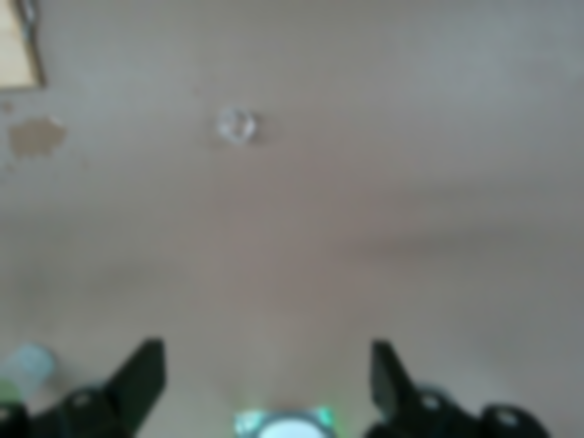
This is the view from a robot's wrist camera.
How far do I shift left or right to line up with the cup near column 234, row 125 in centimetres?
left by 7.7 centimeters

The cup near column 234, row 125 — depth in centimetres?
54.6 centimeters

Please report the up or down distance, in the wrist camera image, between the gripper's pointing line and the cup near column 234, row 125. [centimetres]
up by 16.1 centimeters

